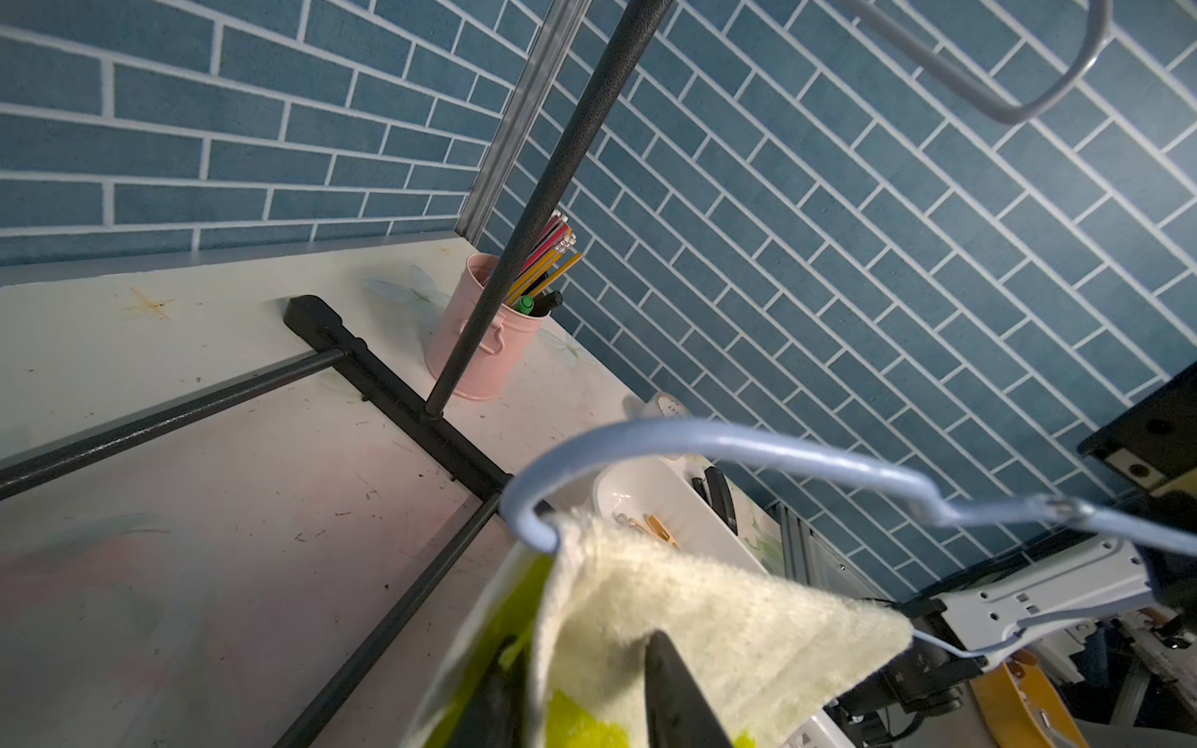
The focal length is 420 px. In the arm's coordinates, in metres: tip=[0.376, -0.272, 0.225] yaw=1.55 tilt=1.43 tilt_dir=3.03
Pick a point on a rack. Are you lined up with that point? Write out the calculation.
Rack: at (571, 148)
Going straight down, the gripper lands at: (585, 638)
Gap right in the picture: about -0.039 m
Gap up in the picture: about 0.254 m
Picture right, in the arm's axes = (cos(yaw), sin(yaw)) = (cos(1.55), sin(1.55)) = (0.021, 1.000)
Picture up, in the arm's axes = (-sin(yaw), cos(yaw)) = (-1.000, 0.021)
Move = gap right * picture right + gap up * picture up = -0.039 * (0.021, 1.000) + 0.254 * (-1.000, 0.021) = (-0.255, -0.034) m
Target = tip + move = (0.376, -0.272) + (-0.255, -0.034) = (0.121, -0.306) m
Distance to move = sqrt((-0.255)^2 + (-0.034)^2) = 0.257 m
Lined up (within 0.02 m)? 0.257 >= 0.02, so no
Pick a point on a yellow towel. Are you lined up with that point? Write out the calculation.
Yellow towel: at (712, 621)
Going straight down, the gripper lands at: (585, 638)
Gap right in the picture: about 0.024 m
Gap up in the picture: about 0.003 m
Picture right, in the arm's axes = (cos(yaw), sin(yaw)) = (cos(1.55), sin(1.55)) = (0.021, 1.000)
Picture up, in the arm's axes = (-sin(yaw), cos(yaw)) = (-1.000, 0.021)
Move = gap right * picture right + gap up * picture up = 0.024 * (0.021, 1.000) + 0.003 * (-1.000, 0.021) = (-0.002, 0.024) m
Target = tip + move = (0.376, -0.272) + (-0.002, 0.024) = (0.374, -0.248) m
Distance to move = sqrt((-0.002)^2 + 0.024^2) = 0.024 m
Lined up (within 0.02 m)? 0.024 >= 0.02, so no
